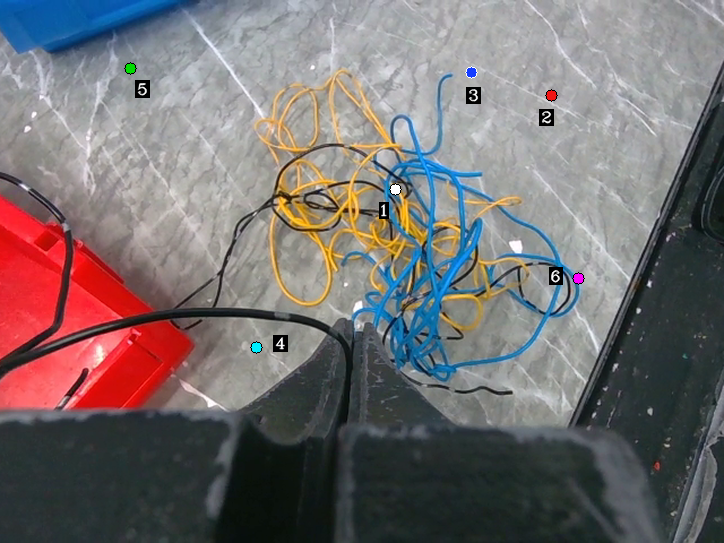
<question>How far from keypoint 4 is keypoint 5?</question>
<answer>204 millimetres</answer>
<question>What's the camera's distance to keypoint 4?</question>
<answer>265 millimetres</answer>
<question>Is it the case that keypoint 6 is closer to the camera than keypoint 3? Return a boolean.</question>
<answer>true</answer>
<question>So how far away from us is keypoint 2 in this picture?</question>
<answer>344 millimetres</answer>
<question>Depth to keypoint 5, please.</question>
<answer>320 millimetres</answer>
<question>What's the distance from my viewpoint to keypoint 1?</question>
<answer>304 millimetres</answer>
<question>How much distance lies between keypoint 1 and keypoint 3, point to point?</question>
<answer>115 millimetres</answer>
